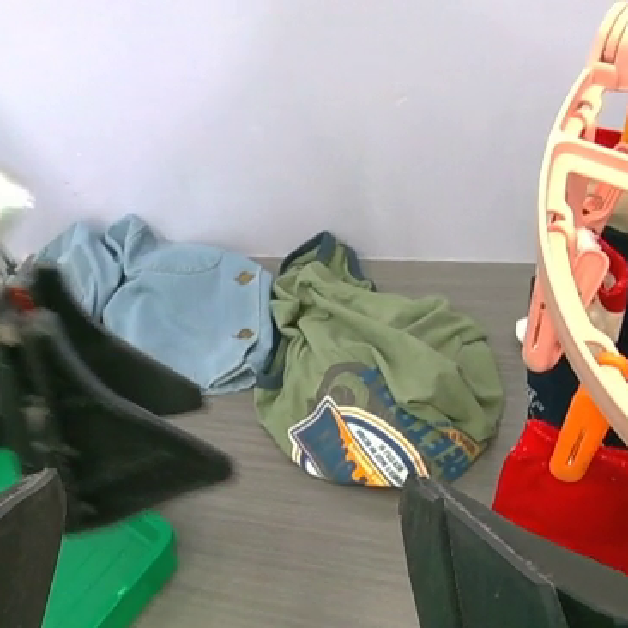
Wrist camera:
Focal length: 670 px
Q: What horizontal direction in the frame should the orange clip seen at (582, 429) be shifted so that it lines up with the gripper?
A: left
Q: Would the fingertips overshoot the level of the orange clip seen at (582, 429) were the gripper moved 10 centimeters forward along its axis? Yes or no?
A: yes
